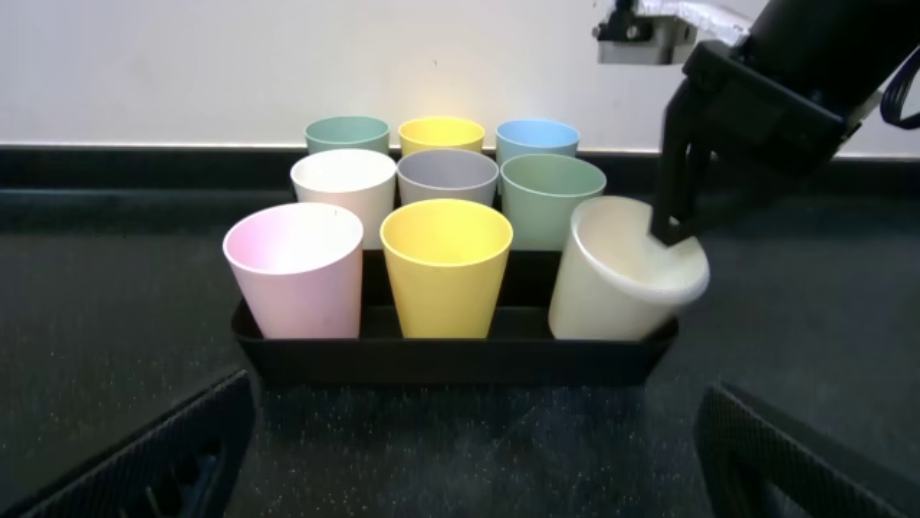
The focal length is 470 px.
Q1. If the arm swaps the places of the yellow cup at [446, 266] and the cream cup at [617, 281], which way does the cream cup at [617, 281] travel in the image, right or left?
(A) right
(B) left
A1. (B)

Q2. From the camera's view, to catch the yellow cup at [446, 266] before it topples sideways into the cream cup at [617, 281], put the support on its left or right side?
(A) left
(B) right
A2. (B)

